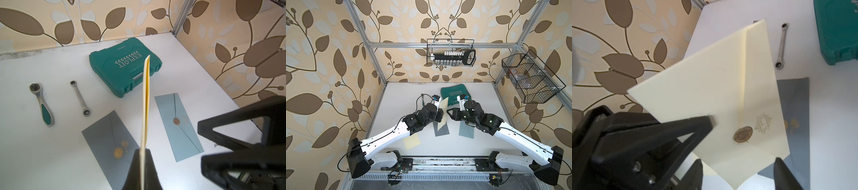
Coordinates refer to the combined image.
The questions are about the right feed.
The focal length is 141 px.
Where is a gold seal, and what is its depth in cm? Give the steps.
Location: (742, 135)
Edges: (736, 141), (750, 126)
Apparent size = √((750 − 736)² + (141 − 126)²) = 21 px
True size ≈ 2.6 cm
Distance from the camera = focal length × true size ÷ apparent size = 141 × 2.6 ÷ 21 = 17.5 cm
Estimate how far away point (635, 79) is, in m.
0.600
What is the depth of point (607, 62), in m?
0.524
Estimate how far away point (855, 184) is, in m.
0.236
